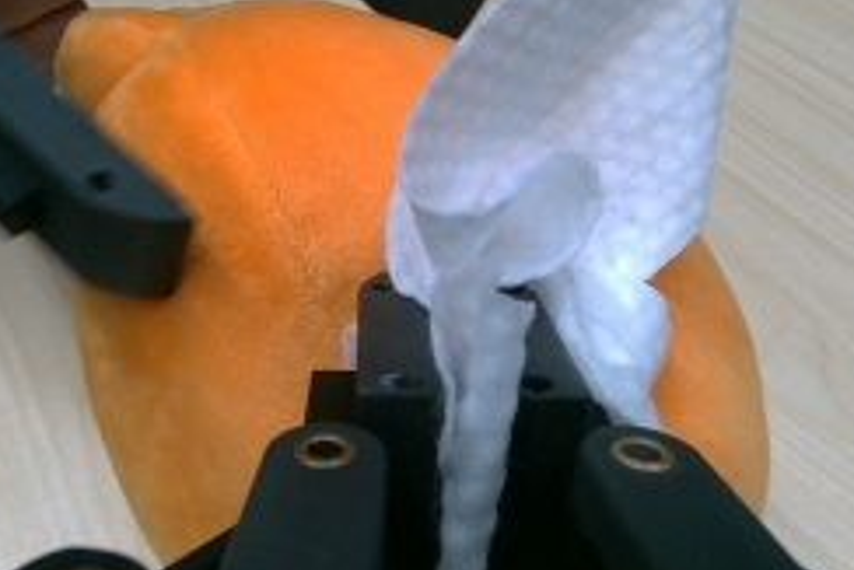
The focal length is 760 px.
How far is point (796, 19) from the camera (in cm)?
32.7
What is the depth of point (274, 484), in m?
0.07
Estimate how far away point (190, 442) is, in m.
0.11
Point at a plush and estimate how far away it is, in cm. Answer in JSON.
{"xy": [253, 96], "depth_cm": 11.4}
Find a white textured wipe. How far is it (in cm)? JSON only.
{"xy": [558, 162], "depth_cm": 9.4}
